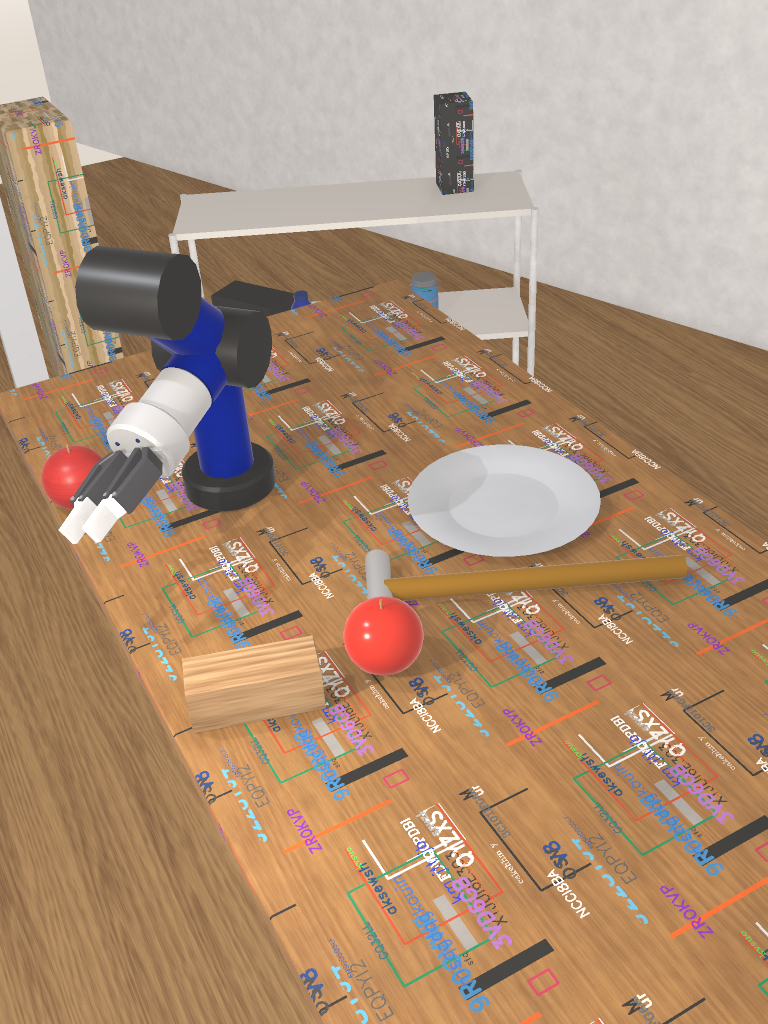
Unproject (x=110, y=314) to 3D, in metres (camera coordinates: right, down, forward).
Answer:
(-0.269, -0.194, 1.077)

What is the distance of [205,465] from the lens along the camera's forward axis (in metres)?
1.316

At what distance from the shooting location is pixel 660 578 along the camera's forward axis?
116.3 centimetres

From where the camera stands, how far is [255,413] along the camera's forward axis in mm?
1503

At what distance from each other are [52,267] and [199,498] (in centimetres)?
156.1

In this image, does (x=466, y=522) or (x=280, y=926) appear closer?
(x=280, y=926)

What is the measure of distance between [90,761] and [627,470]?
1389 millimetres

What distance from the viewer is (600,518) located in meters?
1.268

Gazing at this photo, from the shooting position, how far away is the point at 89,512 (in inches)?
43.37

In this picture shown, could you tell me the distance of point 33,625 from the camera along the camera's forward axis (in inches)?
102.01

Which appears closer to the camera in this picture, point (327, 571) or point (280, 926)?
point (280, 926)

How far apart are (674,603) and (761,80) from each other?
243.5cm

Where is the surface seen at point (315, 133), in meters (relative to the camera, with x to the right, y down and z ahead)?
(-0.273, -1.510, 4.371)

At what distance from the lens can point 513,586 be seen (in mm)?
1157

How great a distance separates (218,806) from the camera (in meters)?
0.965

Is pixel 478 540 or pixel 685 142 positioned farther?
pixel 685 142

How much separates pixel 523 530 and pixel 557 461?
135mm
